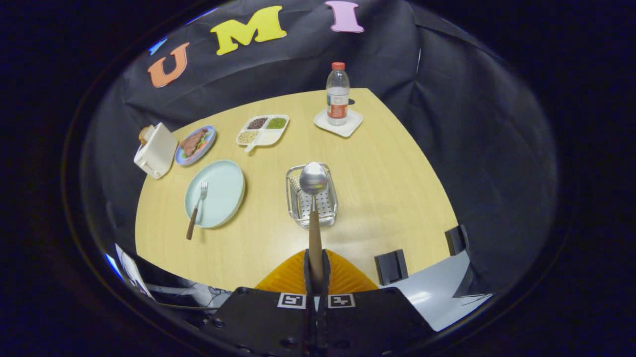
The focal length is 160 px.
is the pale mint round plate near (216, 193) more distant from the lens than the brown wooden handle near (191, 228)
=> Yes.
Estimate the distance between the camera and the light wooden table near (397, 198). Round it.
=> 13 inches.
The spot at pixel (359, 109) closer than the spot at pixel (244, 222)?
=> No.
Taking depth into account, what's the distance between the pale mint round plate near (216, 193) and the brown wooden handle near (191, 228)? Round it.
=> 5 inches.
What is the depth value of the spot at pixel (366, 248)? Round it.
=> 11 inches.
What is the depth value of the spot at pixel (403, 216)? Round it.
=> 12 inches.
